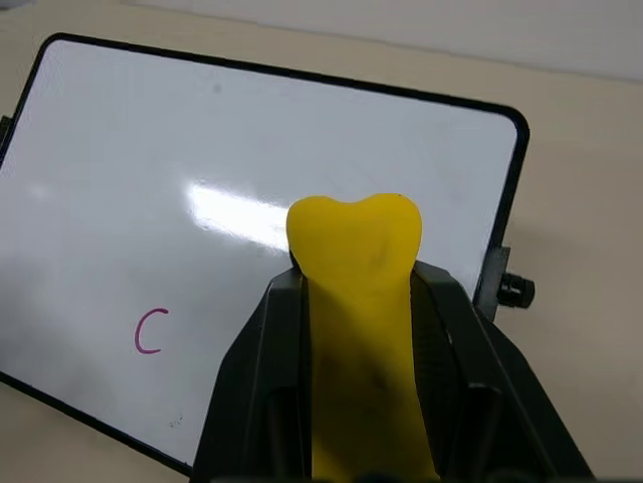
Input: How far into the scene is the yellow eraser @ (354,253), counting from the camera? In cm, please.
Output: 9.3 centimeters
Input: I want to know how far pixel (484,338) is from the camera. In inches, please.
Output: 2.7 inches
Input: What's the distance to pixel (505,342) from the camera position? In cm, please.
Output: 6.9 centimeters
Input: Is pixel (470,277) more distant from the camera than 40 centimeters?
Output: No
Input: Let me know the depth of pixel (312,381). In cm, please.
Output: 9.0 centimeters
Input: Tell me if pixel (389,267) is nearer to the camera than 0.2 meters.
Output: Yes
